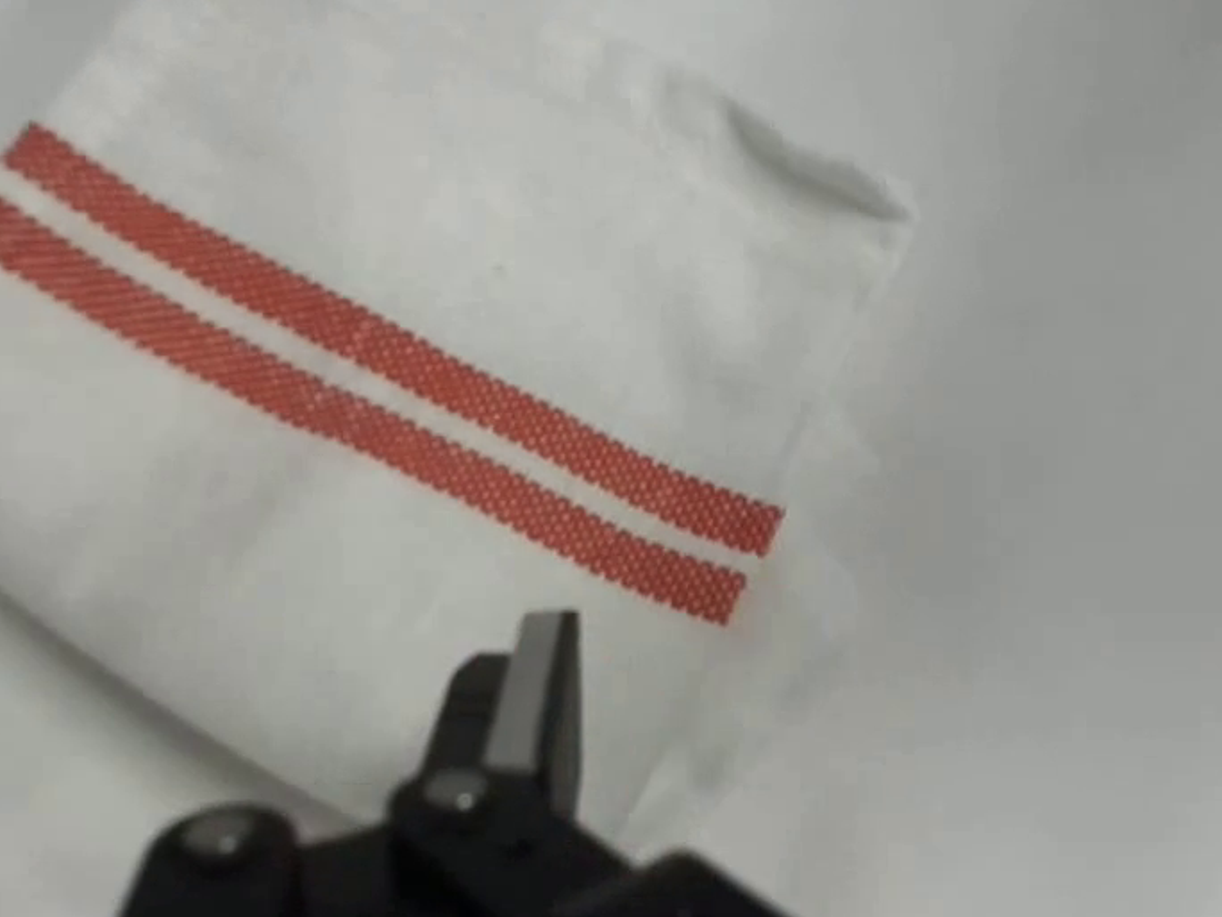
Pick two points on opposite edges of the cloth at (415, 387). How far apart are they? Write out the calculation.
True span ≈ 16.9 cm
Edges: (2, 159), (776, 587)
Apparent span = sqrt((776 - 2)^2 + (587 - 159)^2) = 884 px
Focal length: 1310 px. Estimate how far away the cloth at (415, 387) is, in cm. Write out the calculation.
Distance = focal length * true span / apparent span = 1310 * 16.9 / 884 = 25.0 cm
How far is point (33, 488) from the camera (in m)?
0.231
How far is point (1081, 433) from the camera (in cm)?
31.6
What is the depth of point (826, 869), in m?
0.272
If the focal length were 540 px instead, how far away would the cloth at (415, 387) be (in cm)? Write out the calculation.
Distance = focal length * true span / apparent span = 540 * 16.9 / 884 = 10.3 cm
